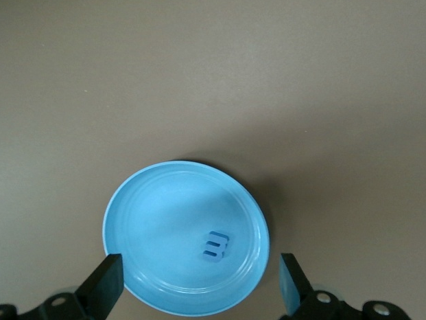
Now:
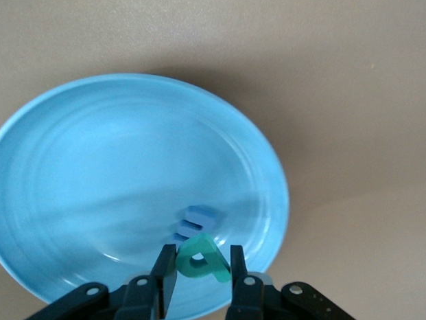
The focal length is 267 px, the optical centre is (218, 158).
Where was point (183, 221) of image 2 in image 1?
[208, 242]
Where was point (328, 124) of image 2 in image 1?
[292, 172]
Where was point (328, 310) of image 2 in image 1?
on the gripper
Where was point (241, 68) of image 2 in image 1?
[229, 146]
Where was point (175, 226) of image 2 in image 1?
[203, 244]
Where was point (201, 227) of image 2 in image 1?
[219, 245]
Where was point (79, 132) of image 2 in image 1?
[148, 190]
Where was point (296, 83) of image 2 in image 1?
[264, 150]
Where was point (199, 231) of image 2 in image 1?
[218, 247]
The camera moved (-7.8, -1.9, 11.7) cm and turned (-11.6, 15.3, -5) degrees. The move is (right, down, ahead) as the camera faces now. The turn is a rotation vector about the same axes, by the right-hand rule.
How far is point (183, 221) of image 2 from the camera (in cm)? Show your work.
In image 1: (208, 242)
Lens distortion: small
With the camera's turn undone = (208, 242) rotated by (11.6, -15.3, 5) degrees = (131, 184)
Parallax in x = 131 - 183 = -52 px
Pixels from centre = 131 - 218 = -87 px
Depth = (focal length * move right - pixels from centre * move ahead) / parallax = (267 * (-7.8) - (-87) * 11.7) / (-52) = (-2082.6 - (-1017.9)) / (-52) = -1064.7 / (-52) = 20.5 cm
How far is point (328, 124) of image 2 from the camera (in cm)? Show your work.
In image 1: (292, 172)
Lens distortion: small
With the camera's turn undone = (292, 172) rotated by (11.6, -15.3, 5) degrees = (220, 121)
Parallax in x = 220 - 328 = -108 px
Pixels from centre = 220 - 218 = 2 px
Depth = (focal length * move right - pixels from centre * move ahead) / parallax = (267 * (-7.8) - 2 * 11.7) / (-108) = (-2082.6 - 23.4) / (-108) = -2106 / (-108) = 19.5 cm
